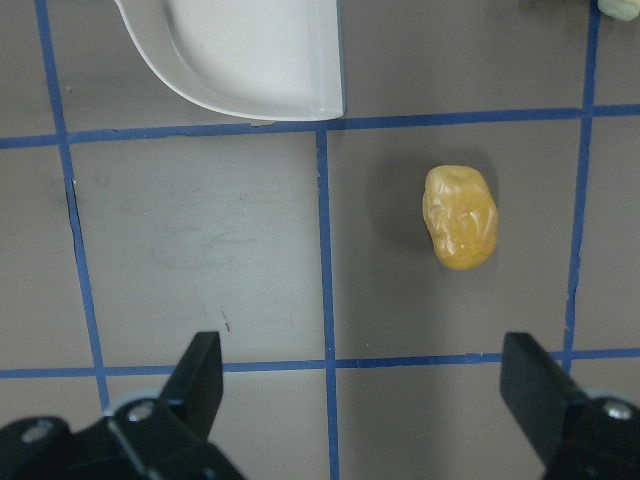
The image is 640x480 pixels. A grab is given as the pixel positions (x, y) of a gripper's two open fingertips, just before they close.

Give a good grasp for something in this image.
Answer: [[414, 226], [499, 201]]

